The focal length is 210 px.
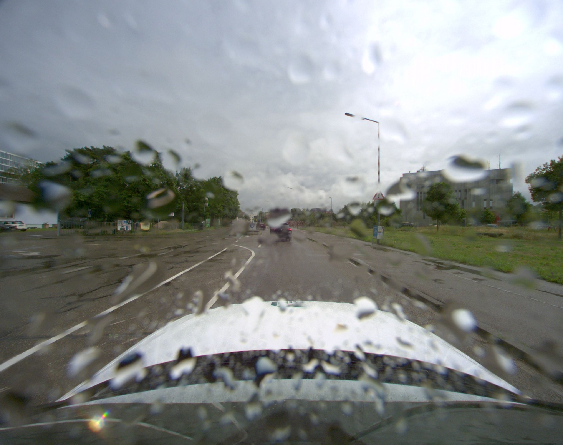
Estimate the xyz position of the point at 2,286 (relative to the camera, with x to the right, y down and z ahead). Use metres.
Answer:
(-7.23, 1.64, 5.38)

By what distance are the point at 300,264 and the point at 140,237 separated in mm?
19045

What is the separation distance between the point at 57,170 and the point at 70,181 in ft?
11.4

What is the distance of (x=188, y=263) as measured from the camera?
8.21 metres

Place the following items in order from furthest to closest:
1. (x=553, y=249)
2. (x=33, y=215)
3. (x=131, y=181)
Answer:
(x=33, y=215), (x=131, y=181), (x=553, y=249)

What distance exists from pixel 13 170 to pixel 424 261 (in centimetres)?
10132

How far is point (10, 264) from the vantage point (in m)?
8.32

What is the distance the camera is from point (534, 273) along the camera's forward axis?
19.0ft

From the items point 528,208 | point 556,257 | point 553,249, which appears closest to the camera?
point 556,257

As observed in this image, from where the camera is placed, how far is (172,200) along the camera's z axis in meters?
31.7

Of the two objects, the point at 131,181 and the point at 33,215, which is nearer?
the point at 131,181

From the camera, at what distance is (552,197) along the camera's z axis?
53.1 ft

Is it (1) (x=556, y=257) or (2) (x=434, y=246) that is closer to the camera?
(1) (x=556, y=257)

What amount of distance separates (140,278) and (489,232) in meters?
31.3

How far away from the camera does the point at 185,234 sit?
80.5 ft

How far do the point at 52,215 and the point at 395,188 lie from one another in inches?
2249

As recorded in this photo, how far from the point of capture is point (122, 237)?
2016 centimetres

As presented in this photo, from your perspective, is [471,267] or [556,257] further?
[556,257]

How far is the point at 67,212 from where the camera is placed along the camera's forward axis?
44697 mm

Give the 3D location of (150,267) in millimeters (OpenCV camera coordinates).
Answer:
(-4878, 1646, 7603)

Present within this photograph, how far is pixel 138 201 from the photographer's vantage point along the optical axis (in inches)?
880

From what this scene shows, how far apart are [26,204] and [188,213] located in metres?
29.1

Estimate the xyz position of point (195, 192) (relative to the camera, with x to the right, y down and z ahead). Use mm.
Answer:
(-13529, -4227, 31628)
